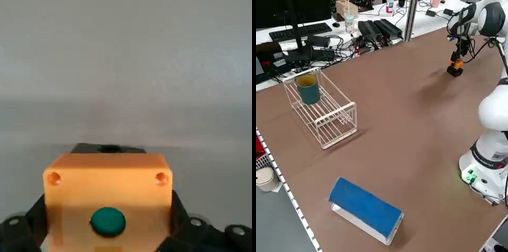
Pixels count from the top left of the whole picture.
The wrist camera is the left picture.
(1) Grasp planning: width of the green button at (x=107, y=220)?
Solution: 2.0 centimeters
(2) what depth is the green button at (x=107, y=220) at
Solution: 12.4 centimeters
